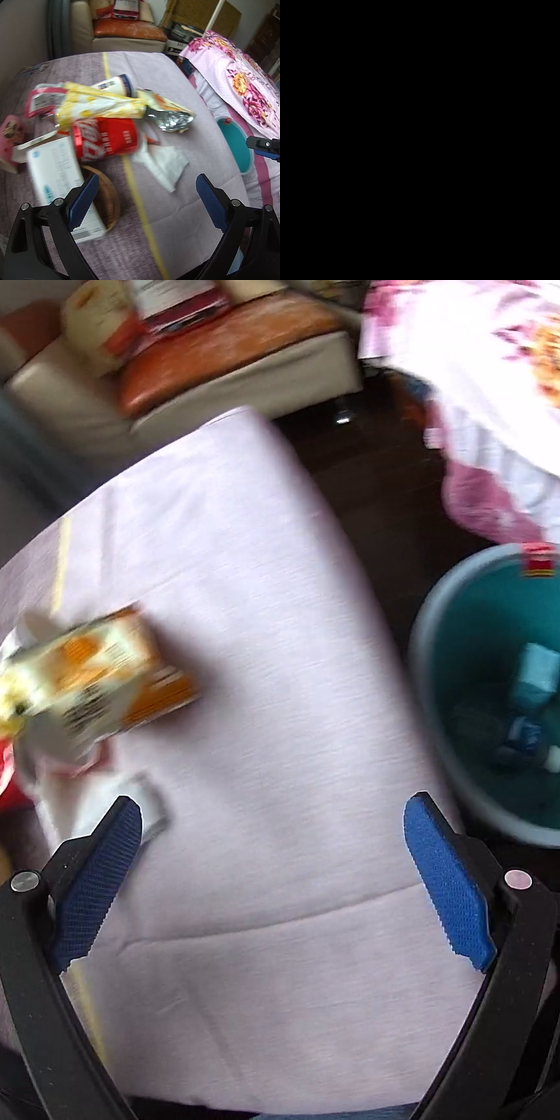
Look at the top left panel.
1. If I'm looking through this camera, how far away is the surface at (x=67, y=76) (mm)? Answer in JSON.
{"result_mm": 284}
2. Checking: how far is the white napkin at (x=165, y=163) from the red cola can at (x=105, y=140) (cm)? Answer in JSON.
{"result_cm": 10.2}
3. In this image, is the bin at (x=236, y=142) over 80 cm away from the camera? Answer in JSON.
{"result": false}
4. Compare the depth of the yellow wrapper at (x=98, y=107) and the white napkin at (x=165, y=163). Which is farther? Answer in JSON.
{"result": "white napkin"}
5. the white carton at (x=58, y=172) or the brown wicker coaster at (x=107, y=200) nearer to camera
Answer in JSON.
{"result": "white carton"}
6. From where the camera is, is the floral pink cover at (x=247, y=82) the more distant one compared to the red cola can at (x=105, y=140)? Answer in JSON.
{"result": true}
